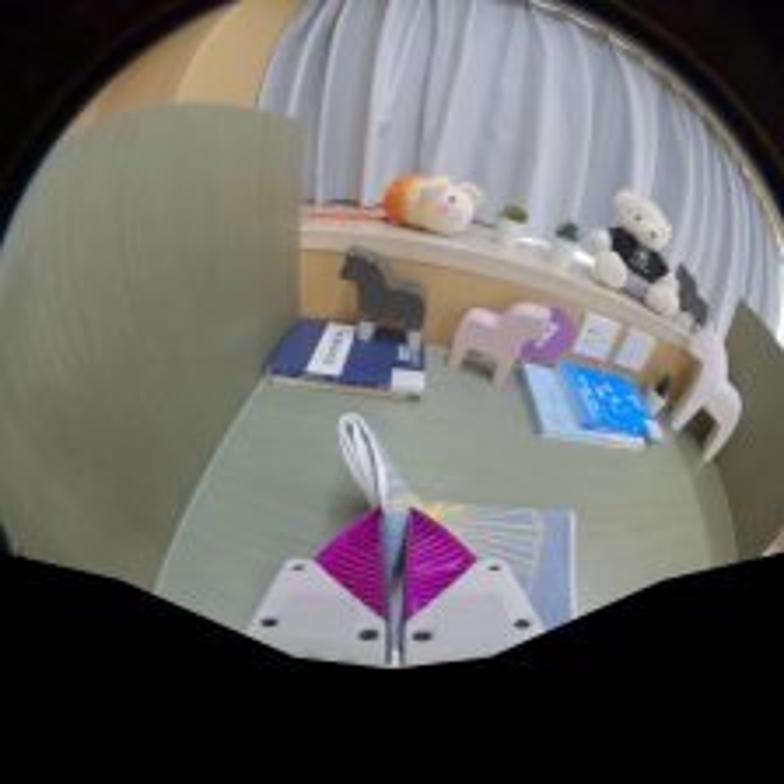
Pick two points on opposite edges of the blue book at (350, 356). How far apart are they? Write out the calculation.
Physical span ~ 22.2 cm
Edge pixels: (283, 349), (422, 365)
Span in the image = sqrt((422 - 283)**2 + (365 - 349)**2) = 140 px
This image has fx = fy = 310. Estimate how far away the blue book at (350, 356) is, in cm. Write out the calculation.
Distance from the camera = focal length * physical span / span in the image = 310 * 22.2 / 140 = 49.2 cm
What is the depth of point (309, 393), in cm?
44.2
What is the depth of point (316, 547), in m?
0.28
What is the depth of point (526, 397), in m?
0.49
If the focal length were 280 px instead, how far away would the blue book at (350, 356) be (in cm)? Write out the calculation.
Distance from the camera = focal length * physical span / span in the image = 280 * 22.2 / 140 = 44.4 cm
